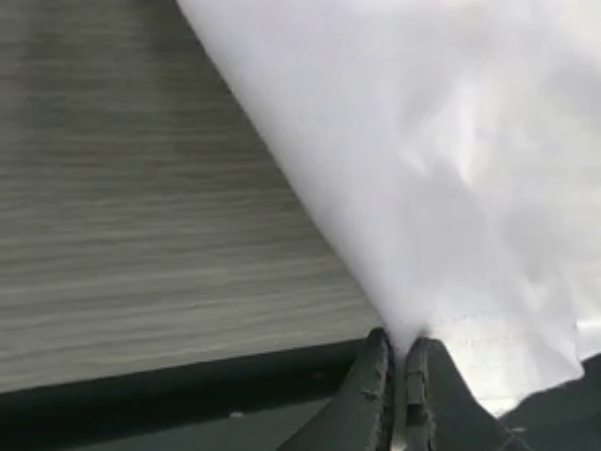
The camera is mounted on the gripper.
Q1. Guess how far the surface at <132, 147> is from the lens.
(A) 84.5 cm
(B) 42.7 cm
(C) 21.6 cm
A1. (C)

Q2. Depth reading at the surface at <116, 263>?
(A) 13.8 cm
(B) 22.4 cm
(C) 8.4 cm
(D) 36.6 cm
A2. (B)

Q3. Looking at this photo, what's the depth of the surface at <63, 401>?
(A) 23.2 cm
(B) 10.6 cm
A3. (A)

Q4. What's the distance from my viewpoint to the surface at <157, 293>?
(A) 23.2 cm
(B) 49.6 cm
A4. (A)

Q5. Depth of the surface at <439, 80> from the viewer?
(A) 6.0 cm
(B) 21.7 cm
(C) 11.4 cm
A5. (B)

